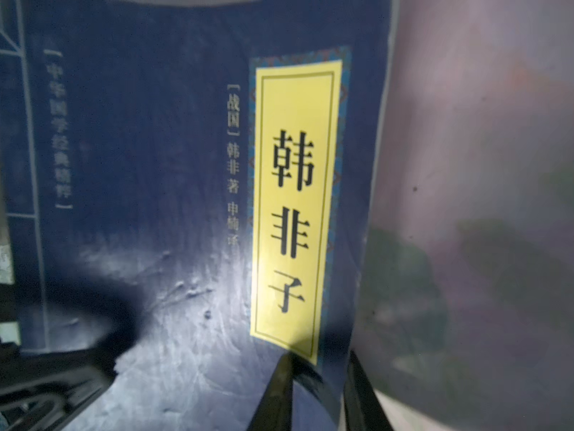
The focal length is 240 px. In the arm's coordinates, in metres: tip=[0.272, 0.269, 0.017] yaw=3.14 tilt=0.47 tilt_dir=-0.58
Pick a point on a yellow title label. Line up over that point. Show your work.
Yellow title label: at (297, 92)
Going straight down, the gripper lands at: (309, 358)
Gap right in the image ≈ 0.000 m
Gap up in the image ≈ 0.088 m
Image right, in the arm's axes = (cos(yaw), sin(yaw)) = (cos(3.14), sin(3.14)) = (-1.000, 0.002)
Image up, in the arm's axes = (-sin(yaw), cos(yaw)) = (-0.002, -1.000)
Move = gap right × image right + gap up × image up = 0.000 × (-1.000, 0.002) + 0.088 × (-0.002, -1.000) = (0.000, -0.088) m
New position = tip + move = (0.272, 0.269) + (0.000, -0.088) = (0.272, 0.181) m
Length of the move = √(0.000² + (-0.088)²) = 0.088 m
Lined up to begin with (within 0.02 m)? 0.088 ≥ 0.02, so no
